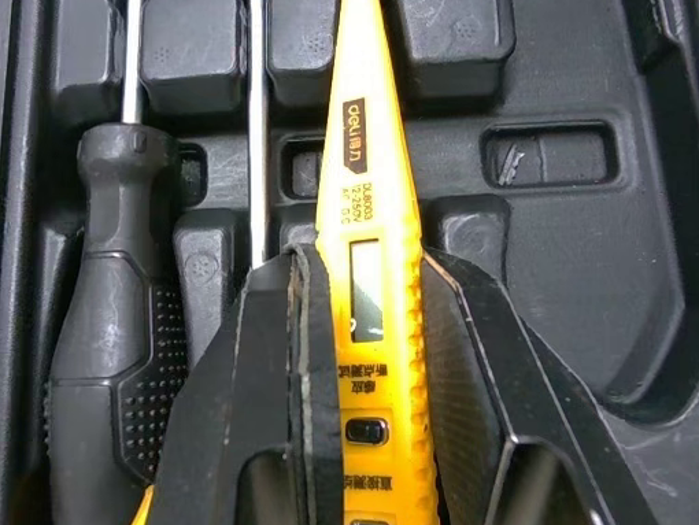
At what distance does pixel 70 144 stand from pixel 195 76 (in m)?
0.032

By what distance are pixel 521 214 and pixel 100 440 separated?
91mm

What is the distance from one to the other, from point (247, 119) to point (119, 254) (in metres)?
0.040

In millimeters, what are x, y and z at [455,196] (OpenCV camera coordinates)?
(21, -13, 110)

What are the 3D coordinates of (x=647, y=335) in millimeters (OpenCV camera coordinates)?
(59, 14, 107)

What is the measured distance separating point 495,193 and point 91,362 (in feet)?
0.280

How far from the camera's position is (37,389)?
0.102 meters

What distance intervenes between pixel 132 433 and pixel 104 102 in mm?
68

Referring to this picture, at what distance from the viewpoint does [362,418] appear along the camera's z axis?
0.293 feet

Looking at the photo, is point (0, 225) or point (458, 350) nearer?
point (458, 350)

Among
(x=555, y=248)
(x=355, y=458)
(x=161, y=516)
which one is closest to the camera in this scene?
(x=161, y=516)

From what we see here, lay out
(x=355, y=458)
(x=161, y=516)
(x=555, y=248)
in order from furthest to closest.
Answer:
1. (x=555, y=248)
2. (x=355, y=458)
3. (x=161, y=516)

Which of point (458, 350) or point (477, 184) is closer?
point (458, 350)

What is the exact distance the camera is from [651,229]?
110mm

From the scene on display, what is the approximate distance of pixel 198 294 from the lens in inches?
4.07

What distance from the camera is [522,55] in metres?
0.117

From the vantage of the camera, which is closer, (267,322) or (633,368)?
(267,322)

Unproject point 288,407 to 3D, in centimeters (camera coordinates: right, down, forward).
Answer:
(-0.7, 1.6, 6.1)

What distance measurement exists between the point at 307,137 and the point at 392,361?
53 mm

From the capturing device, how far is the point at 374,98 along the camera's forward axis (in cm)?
10.0

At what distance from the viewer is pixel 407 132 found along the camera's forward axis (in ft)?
0.377

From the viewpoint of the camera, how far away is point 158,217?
0.349 feet

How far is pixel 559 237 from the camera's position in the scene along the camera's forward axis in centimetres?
11.2
